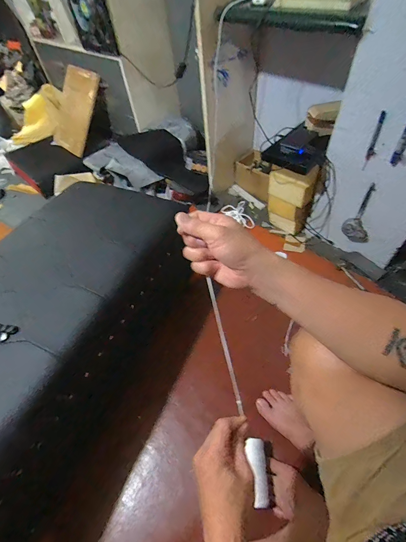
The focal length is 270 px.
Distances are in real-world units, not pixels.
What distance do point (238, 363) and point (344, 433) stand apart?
16.72 inches

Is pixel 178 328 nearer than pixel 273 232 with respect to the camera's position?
Yes

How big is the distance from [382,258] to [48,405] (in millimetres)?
1190

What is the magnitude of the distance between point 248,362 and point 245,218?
0.638m

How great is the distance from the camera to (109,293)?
0.777 meters

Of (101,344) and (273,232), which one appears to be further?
(273,232)

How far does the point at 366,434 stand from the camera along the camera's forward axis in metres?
0.379

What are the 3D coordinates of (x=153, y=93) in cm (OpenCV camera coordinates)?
(-23.0, -81.9, 124.2)

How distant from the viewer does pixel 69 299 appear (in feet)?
2.418

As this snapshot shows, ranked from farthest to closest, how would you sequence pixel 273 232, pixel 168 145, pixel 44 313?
1. pixel 168 145
2. pixel 273 232
3. pixel 44 313

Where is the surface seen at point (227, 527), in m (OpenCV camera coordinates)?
(0.029, 0.297, 0.311)

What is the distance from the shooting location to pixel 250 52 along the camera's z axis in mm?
916

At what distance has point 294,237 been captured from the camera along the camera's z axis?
112.5cm

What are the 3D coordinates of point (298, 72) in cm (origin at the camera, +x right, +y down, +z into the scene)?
(33.3, -69.2, 93.7)

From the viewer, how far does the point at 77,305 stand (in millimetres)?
745

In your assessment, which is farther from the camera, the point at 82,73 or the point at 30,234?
the point at 82,73

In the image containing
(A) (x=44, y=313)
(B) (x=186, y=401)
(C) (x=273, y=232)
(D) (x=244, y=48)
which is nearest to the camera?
(A) (x=44, y=313)

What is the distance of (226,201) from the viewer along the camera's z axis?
1.264m

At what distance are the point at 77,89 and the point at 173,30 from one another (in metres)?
0.687

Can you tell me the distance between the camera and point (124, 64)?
1187 millimetres

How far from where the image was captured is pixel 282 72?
3.180 feet

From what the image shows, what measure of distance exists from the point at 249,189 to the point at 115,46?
0.847 m

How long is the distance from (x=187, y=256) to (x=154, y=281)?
17.32 inches
